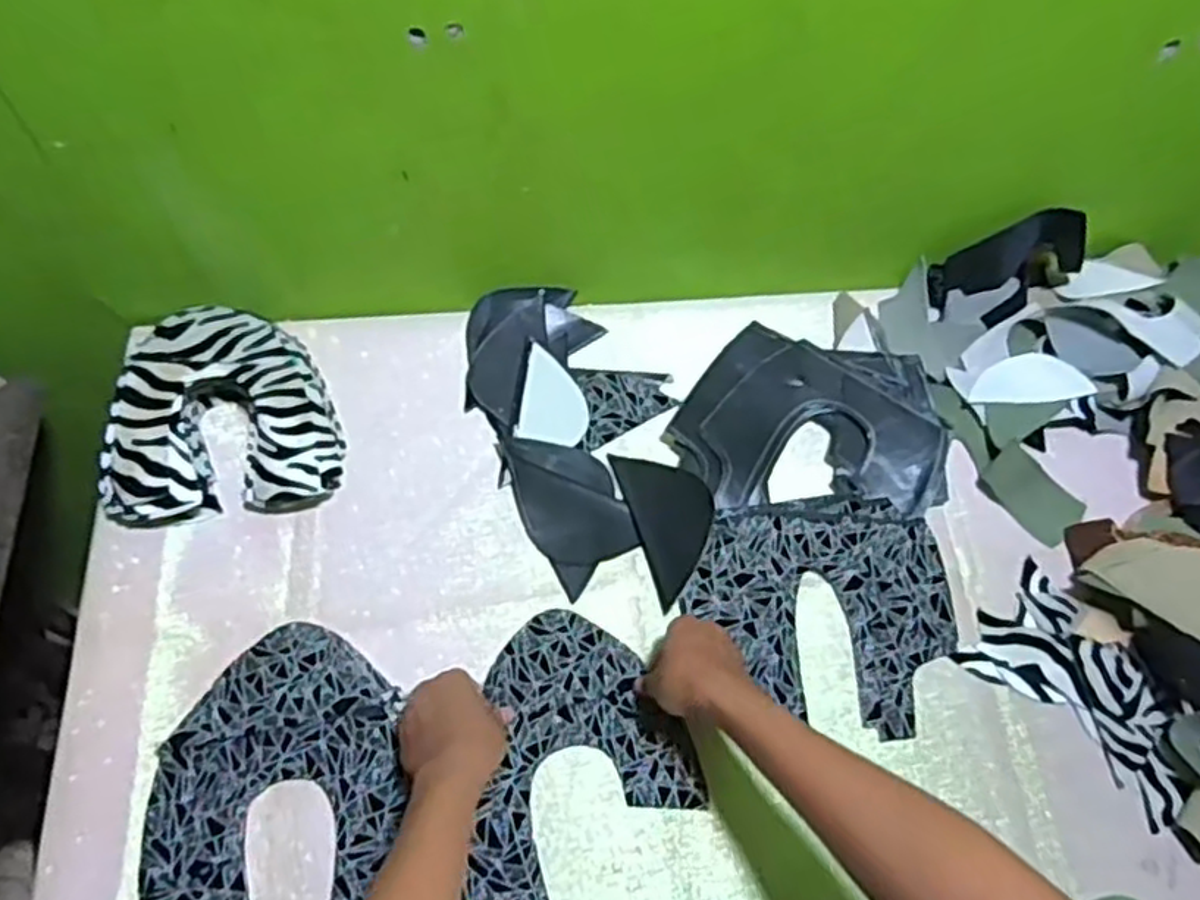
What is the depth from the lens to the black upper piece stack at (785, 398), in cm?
75.9
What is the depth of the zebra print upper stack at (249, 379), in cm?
72.3
